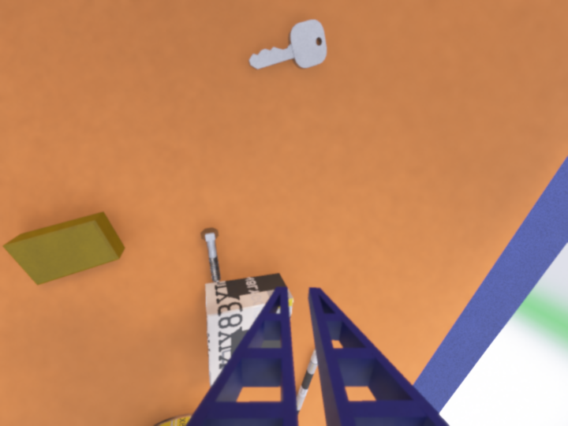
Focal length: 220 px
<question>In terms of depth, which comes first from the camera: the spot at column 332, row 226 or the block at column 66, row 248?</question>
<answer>block at column 66, row 248</answer>
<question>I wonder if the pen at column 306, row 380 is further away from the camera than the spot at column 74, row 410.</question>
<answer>yes</answer>
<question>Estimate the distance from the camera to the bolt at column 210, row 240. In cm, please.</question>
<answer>14.0</answer>
